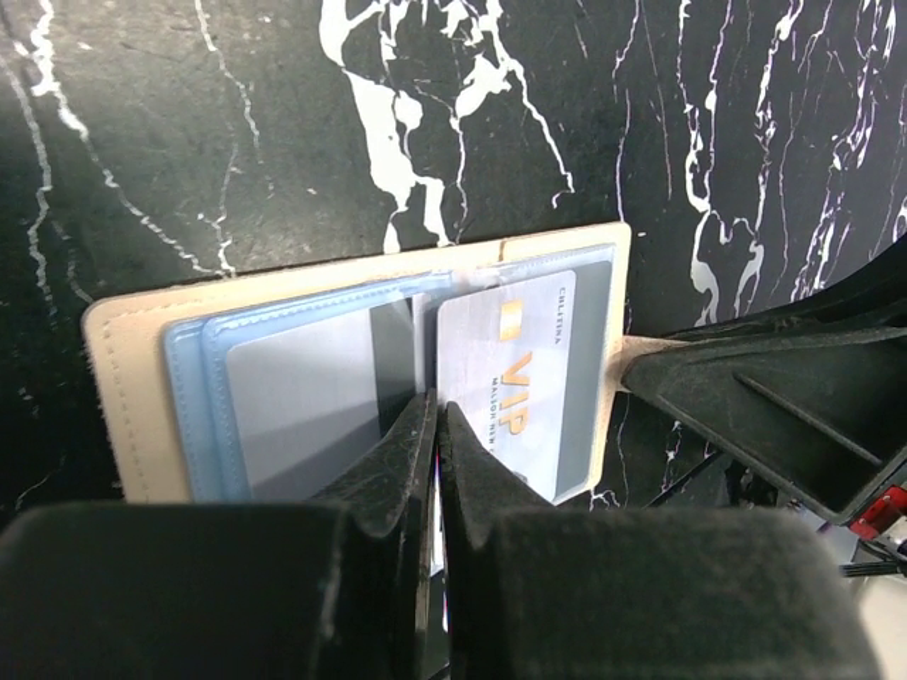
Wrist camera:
Input: How far to the left or right of where the gripper is pointing is the silver VIP card located at x=502, y=336 (millimetres)? Just the number. Positive means right.
Output: +19
Input: How far must you still advance to be level with the silver VIP card located at x=502, y=336 (millimetres)? Just the number.
Output: 24
